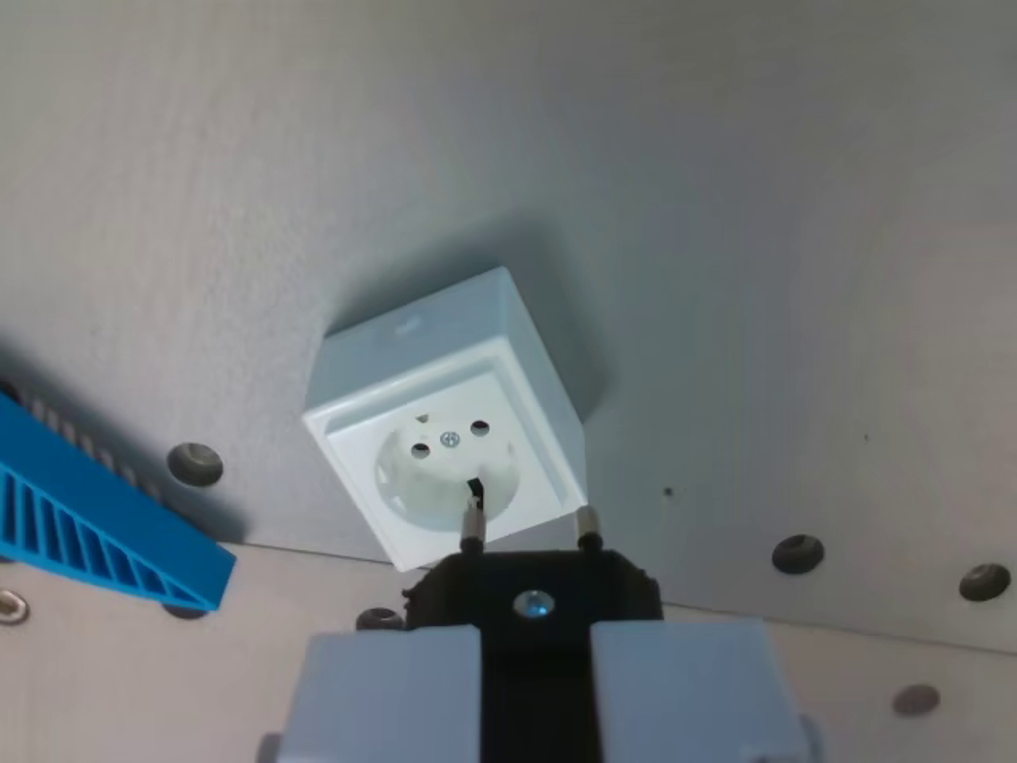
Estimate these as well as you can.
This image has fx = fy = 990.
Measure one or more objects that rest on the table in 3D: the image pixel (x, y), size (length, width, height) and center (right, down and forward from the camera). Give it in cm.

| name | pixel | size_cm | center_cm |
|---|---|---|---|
| white power socket | [439, 393] | [6.0, 5.8, 4.9] | [-1.5, 0.8, 28.2] |

